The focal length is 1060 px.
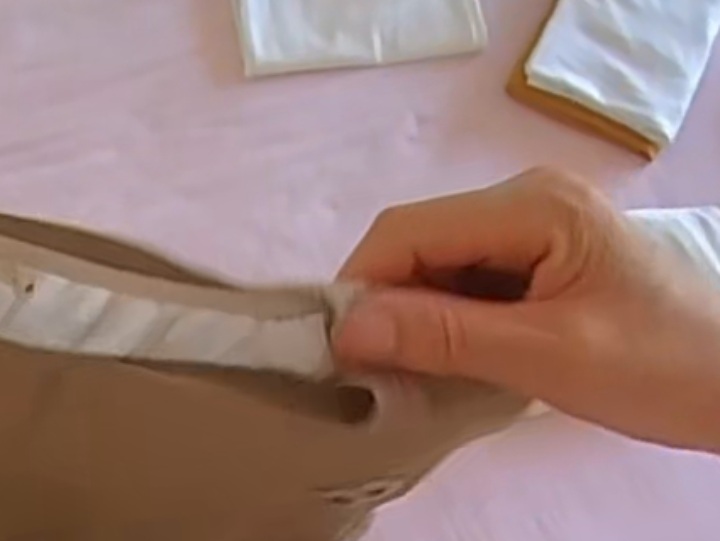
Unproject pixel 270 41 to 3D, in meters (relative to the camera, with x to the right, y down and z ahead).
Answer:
(-0.092, -0.232, 1.058)

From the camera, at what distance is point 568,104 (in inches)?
41.34

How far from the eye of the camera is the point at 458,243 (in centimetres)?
28.6

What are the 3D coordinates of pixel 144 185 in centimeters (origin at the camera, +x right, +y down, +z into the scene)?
(-20.7, -8.1, 99.4)

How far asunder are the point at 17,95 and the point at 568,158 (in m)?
0.550

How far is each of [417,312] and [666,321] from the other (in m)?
0.065

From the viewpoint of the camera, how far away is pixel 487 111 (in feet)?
3.459

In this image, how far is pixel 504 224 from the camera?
0.936 ft

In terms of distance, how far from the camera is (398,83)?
42.02 inches

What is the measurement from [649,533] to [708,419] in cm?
67.3

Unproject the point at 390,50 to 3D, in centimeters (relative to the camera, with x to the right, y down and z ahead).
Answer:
(2.9, -22.4, 107.1)

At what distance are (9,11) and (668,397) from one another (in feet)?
3.171

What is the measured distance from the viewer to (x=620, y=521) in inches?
36.17

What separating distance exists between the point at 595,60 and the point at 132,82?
0.458 m

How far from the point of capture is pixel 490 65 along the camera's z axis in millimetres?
1074

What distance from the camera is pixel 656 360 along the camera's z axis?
0.284 meters

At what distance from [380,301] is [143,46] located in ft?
2.811

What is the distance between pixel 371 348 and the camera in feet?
0.909
